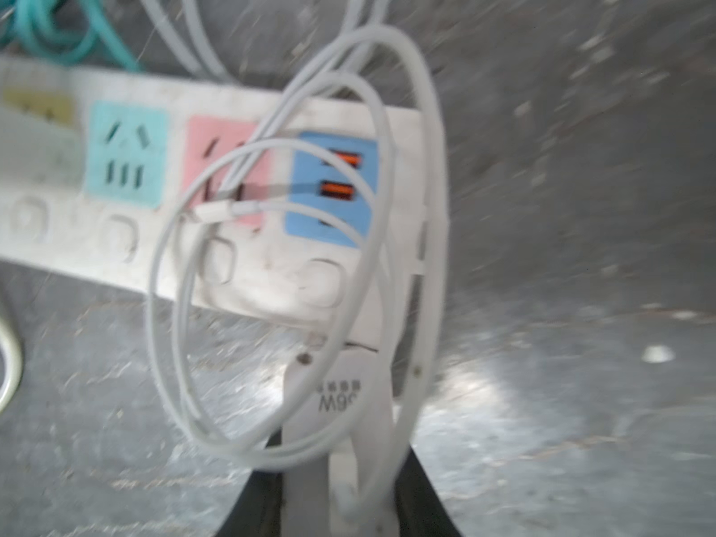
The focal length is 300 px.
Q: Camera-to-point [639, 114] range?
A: ~11.9 centimeters.
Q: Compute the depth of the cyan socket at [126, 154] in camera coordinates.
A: ~12.4 centimeters.
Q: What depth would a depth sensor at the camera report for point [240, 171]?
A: ~11.4 centimeters.
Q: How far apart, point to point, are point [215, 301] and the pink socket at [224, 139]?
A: ~6.1 centimeters.
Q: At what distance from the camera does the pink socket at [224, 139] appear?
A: ~11.7 centimeters.
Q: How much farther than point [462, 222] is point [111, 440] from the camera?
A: ~2.9 centimeters.
